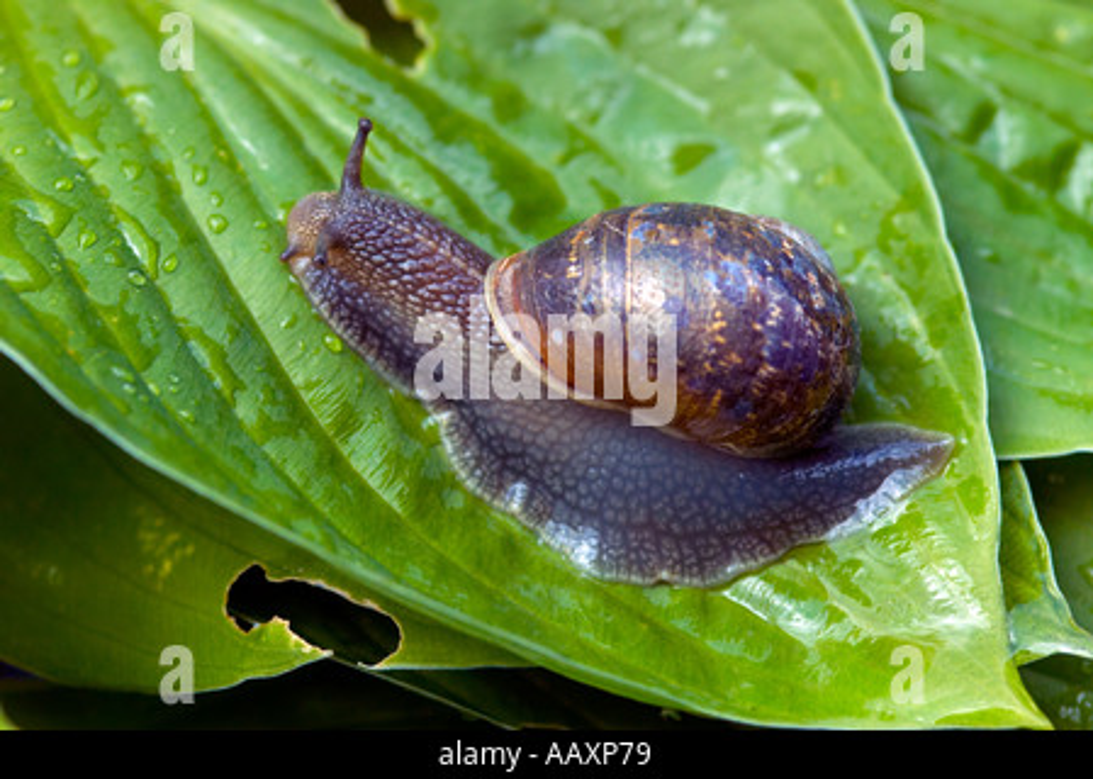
[request] Estimate depth: the brown spiral shell at x=712, y=310.
A. 0.185 meters
B. 0.122 meters
[reply] B
[request] What's the overall length of the brown spiral shell at x=712, y=310?
A. 0.017 meters
B. 0.032 meters
[reply] B
